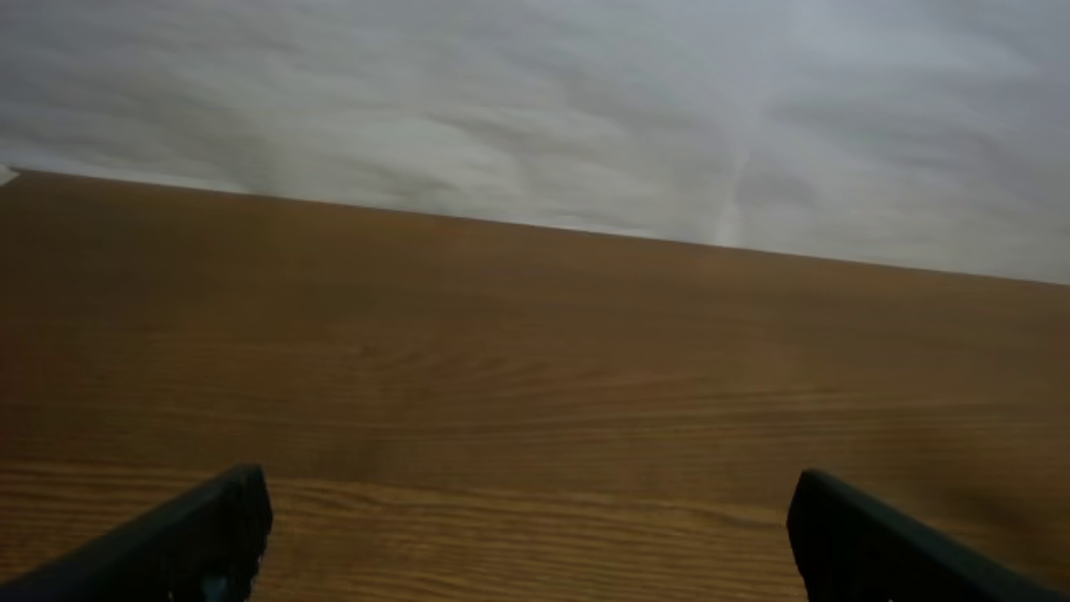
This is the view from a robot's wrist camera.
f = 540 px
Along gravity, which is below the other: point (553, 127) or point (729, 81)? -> Point (553, 127)
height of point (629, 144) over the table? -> 11 cm
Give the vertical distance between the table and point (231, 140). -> 6 cm
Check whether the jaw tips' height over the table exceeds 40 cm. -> No
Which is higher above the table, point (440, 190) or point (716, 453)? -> Point (440, 190)
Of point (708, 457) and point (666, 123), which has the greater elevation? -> Point (666, 123)
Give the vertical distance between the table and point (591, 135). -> 11 cm
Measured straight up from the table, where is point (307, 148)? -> 6 cm
